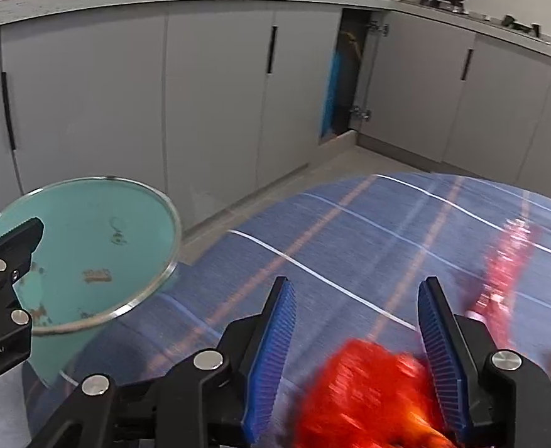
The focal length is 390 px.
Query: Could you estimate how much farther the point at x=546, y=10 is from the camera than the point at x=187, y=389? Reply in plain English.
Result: Roughly 1.42 metres farther from the camera.
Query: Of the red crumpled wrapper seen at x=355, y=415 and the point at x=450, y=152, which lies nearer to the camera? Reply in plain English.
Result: The red crumpled wrapper seen at x=355, y=415 is the nearer one.
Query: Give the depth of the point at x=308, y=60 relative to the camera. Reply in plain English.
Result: That's 1.29 metres.
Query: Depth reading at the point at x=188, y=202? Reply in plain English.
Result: Maybe 1.14 metres.
